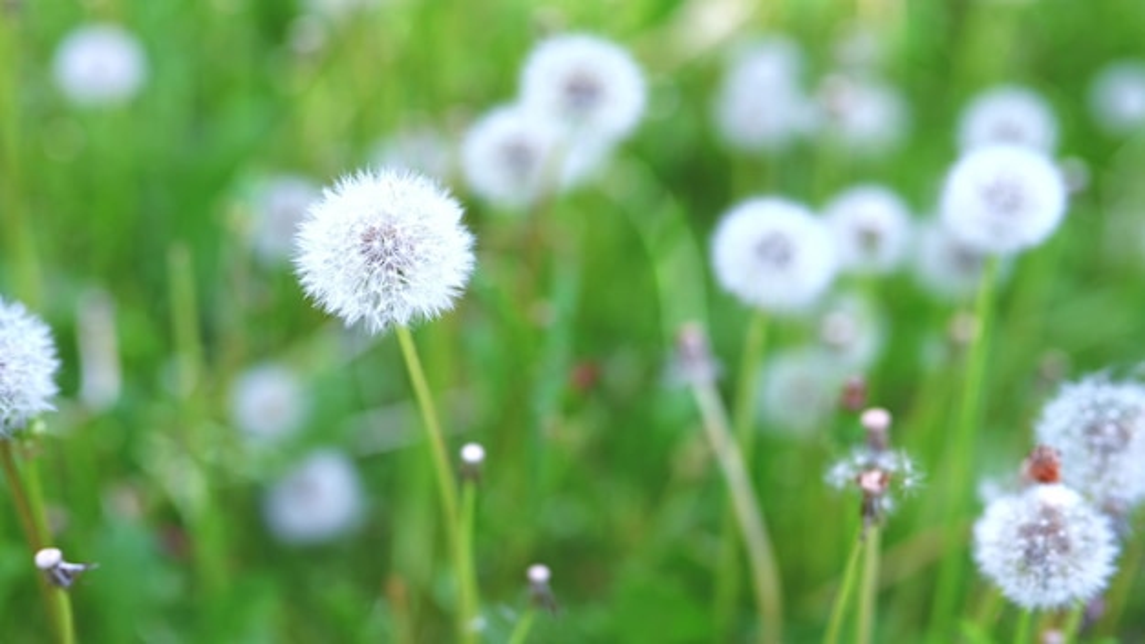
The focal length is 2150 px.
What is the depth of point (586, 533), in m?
0.814
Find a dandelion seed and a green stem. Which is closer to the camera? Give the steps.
Dandelion seed: pixel (385, 249), depth ~ 56.5 cm
Green stem: pixel (964, 452), depth ~ 70.0 cm
Comparison: 56.5 < 70.0
Closer to the camera: dandelion seed
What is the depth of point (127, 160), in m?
0.928
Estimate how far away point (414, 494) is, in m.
0.809
